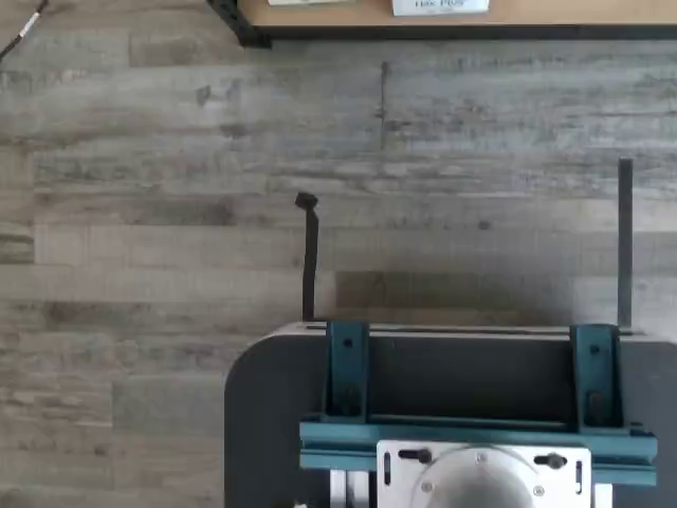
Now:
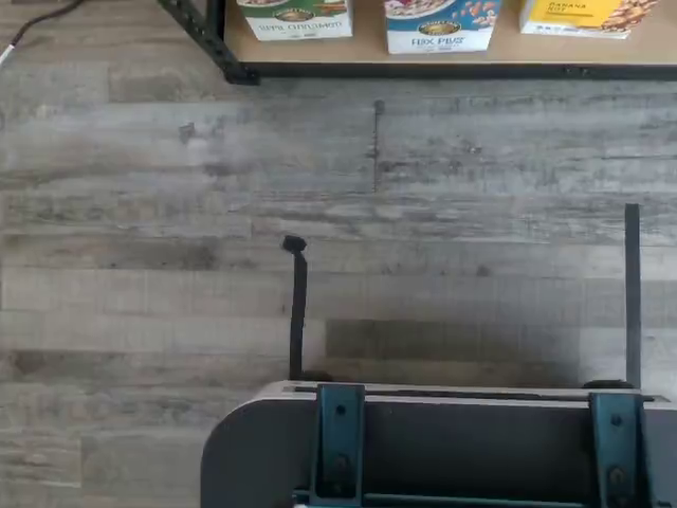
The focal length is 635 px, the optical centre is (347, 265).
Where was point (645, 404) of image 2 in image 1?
[622, 337]
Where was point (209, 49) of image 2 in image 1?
[224, 13]
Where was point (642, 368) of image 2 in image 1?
[633, 315]
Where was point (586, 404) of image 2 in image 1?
[568, 337]
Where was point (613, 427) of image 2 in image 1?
[590, 355]
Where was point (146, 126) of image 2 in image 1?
[165, 89]
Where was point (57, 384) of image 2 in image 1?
[89, 332]
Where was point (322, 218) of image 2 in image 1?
[332, 176]
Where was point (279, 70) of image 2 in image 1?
[290, 34]
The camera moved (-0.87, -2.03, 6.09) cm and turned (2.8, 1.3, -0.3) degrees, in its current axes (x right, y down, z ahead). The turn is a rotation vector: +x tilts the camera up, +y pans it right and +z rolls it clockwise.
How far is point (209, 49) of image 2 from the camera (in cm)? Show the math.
Match in image 1: (224, 13)
Lens distortion: small
Without the rotation = (224, 13) rotated by (-2.8, -1.3, 0.3) degrees = (213, 47)
Shift in x = 213 - 209 = 4 px, too small to triangulate
Depth ~ 79.7 cm
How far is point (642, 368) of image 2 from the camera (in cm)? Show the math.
Match in image 1: (633, 315)
Lens distortion: small
Without the rotation = (633, 315) rotated by (-2.8, -1.3, 0.3) degrees = (617, 347)
Shift in x = 617 - 642 = -25 px
Pixels from centre = 617 - 347 = 270 px
Depth = (focal length * move right - pixels from centre * move ahead) / shift = (635 * (-0.87) - 270 * 6.09) / (-25) = (-552.45 - 1644.3) / (-25) = -2196.75 / (-25) = 87.9 cm
